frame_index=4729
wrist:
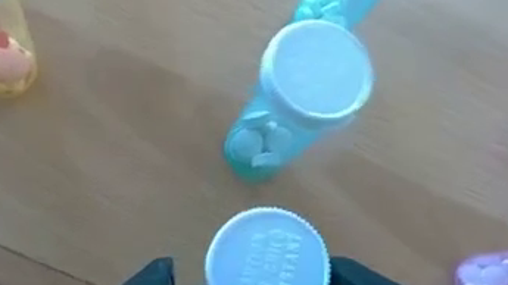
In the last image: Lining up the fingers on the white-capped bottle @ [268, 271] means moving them 0.1 centimetres to the right and 0.7 centimetres up.
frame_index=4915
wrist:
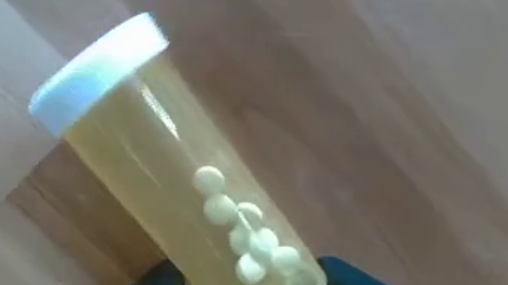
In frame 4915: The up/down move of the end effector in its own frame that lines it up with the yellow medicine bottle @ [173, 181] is 2.7 centimetres up.
